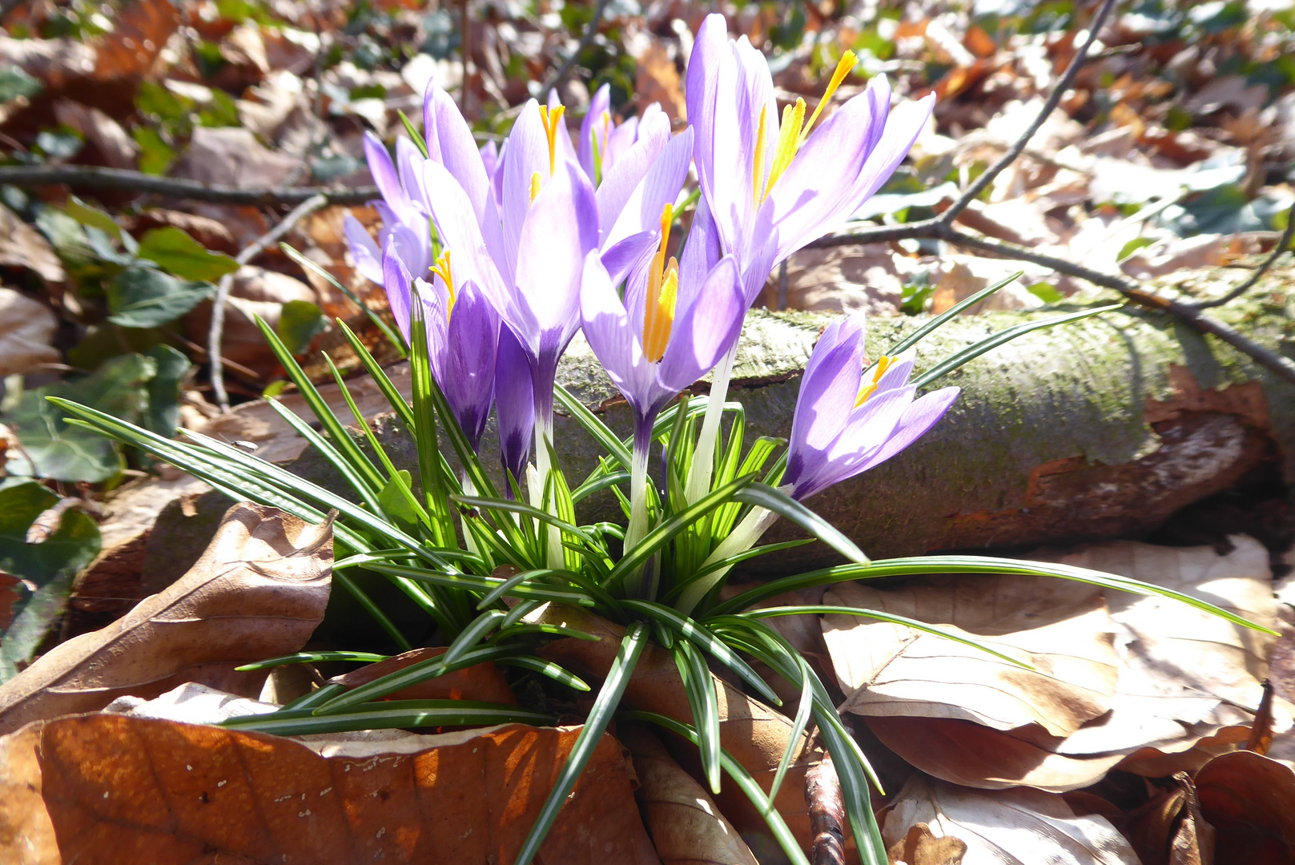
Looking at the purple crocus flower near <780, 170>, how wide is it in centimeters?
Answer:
3.8 cm
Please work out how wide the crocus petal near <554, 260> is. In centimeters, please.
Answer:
1.3 cm
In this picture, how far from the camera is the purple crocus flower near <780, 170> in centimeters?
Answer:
17.8 cm
